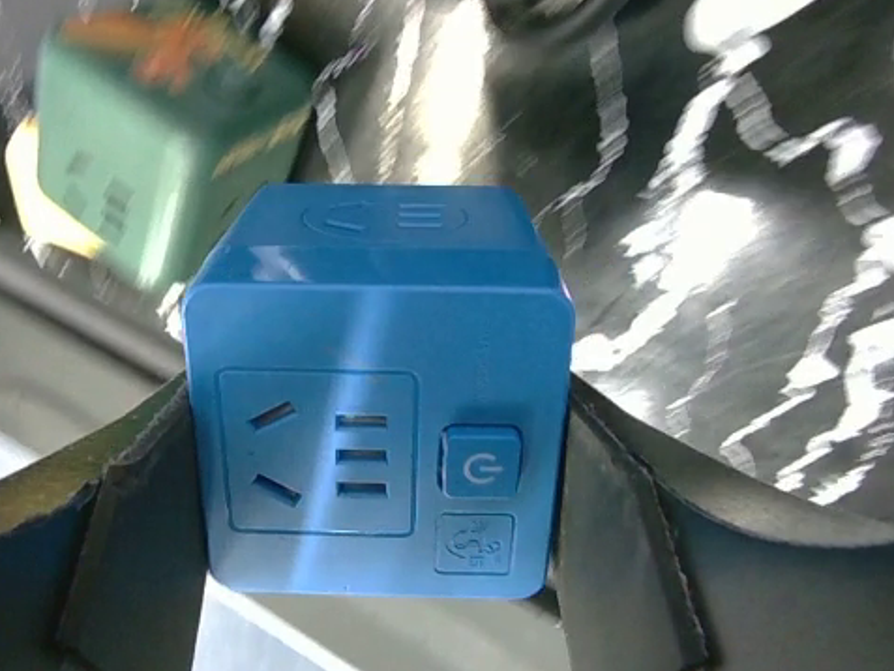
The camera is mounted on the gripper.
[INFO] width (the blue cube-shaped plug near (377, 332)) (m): 0.056
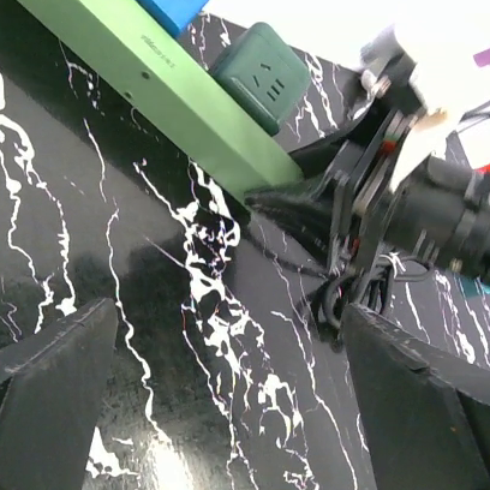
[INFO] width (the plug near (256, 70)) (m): 0.057
